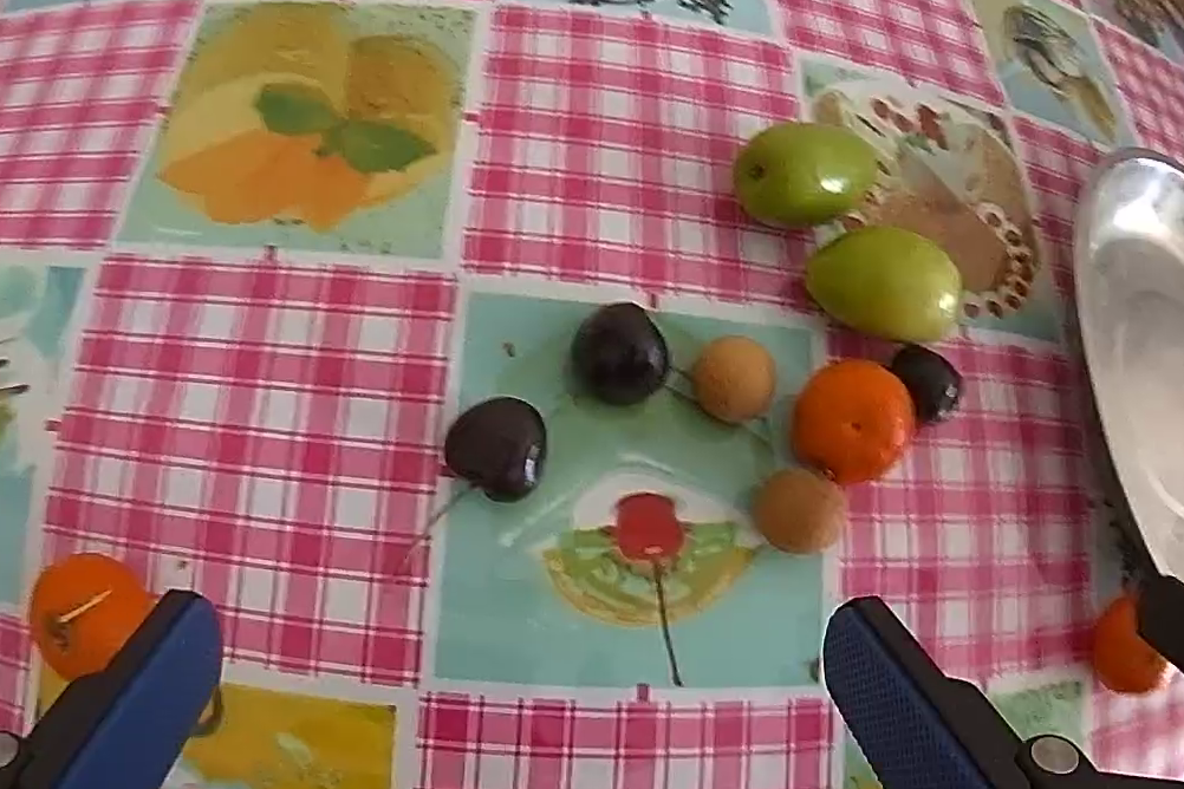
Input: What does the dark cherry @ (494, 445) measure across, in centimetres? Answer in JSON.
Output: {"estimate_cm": 2.6}
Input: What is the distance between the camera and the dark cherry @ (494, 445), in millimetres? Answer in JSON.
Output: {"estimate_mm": 190}
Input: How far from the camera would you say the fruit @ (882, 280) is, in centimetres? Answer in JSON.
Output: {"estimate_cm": 19.2}
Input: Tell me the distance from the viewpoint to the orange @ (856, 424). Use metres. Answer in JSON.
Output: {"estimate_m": 0.183}
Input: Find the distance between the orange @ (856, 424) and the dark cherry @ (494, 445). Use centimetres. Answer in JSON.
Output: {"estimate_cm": 9.9}
